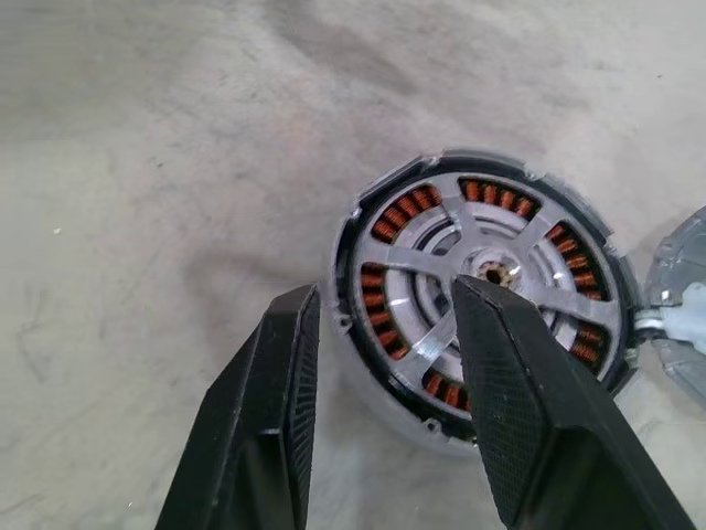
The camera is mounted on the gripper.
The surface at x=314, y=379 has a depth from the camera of 8.3 cm.
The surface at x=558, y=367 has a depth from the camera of 6.4 cm.
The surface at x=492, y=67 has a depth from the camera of 19.2 cm.
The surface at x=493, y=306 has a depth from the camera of 7.9 cm.
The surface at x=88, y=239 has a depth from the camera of 12.9 cm.
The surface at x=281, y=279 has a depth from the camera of 13.7 cm.
